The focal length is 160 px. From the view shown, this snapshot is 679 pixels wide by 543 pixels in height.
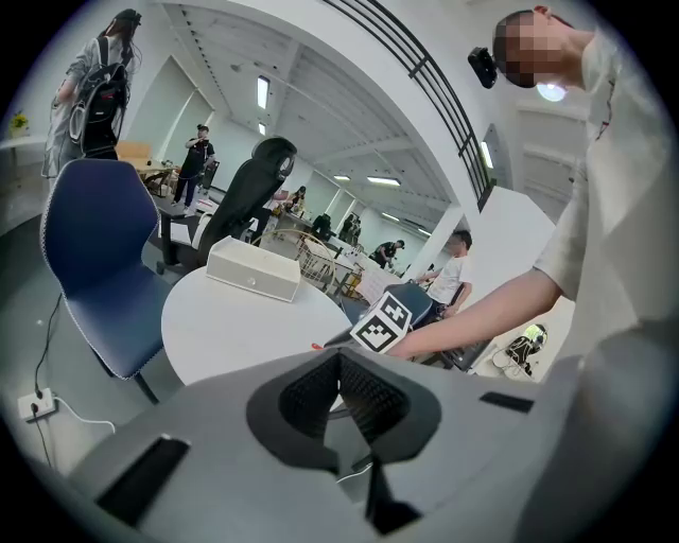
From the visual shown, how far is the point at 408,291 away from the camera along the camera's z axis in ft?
4.008

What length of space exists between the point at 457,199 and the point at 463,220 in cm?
76.8

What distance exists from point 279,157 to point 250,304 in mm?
709

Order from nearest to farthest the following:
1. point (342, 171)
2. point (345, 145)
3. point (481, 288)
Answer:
point (481, 288) < point (345, 145) < point (342, 171)

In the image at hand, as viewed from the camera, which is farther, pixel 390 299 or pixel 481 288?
pixel 481 288

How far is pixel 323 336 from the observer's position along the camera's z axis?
0.397 metres

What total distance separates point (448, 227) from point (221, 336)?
132.94 inches

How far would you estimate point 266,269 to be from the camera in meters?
0.398

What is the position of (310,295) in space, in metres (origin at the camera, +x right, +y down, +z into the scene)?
(-0.097, 0.087, 0.549)

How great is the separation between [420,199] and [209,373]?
4.601 metres

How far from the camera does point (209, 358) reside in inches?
7.85

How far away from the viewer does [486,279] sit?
2552 mm

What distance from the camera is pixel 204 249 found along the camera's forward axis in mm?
639

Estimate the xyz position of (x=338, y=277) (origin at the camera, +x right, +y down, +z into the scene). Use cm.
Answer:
(1.2, 10.5, 240.0)

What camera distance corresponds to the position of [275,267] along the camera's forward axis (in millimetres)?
431

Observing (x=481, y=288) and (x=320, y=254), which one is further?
(x=481, y=288)

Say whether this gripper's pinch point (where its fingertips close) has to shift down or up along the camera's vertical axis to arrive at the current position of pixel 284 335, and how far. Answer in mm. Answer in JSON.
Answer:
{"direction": "down", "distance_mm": 94}

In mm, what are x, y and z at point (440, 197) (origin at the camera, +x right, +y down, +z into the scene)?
(2352, -1669, 3120)

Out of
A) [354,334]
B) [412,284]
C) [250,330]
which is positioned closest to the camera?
[354,334]

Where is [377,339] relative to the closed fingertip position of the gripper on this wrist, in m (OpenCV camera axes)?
(0.056, 0.062, 0.139)

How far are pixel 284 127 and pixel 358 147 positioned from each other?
2525 mm

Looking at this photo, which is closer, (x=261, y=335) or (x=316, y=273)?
(x=261, y=335)

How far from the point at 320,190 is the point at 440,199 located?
3.883m

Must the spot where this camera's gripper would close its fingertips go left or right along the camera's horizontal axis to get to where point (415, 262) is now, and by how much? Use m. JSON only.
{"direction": "right", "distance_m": 1.470}

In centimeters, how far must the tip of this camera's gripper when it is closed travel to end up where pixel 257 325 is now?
28.9

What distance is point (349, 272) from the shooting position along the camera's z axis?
7.244 ft

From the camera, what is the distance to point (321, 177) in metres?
5.129
